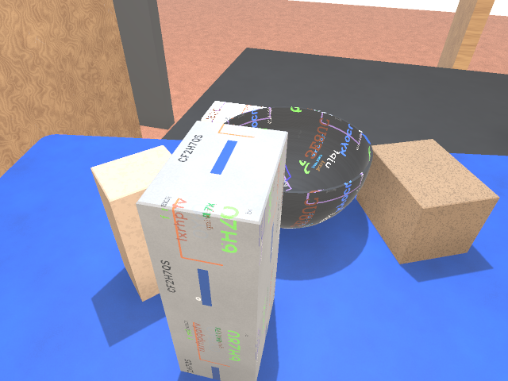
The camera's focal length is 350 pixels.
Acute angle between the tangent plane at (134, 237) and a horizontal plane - 90°
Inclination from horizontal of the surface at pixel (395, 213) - 90°
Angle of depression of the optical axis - 39°
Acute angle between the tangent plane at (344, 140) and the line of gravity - 8°
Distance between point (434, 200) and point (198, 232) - 212 mm
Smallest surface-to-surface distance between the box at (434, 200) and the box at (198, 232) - 118 mm
